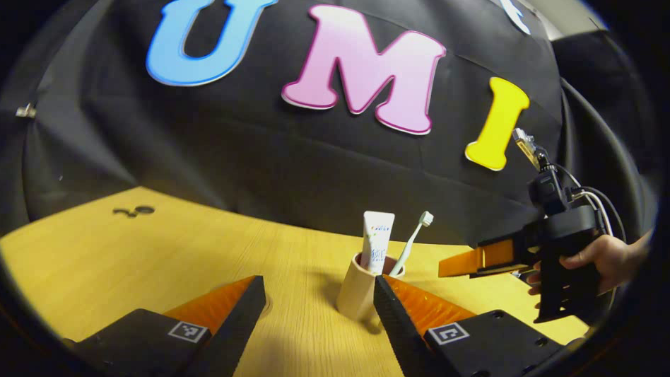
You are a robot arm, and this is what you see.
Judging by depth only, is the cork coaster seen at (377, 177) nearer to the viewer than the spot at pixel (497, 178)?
I can't see the cork coaster here.
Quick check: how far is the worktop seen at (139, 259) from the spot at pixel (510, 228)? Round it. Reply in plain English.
The distance is about 42 inches.
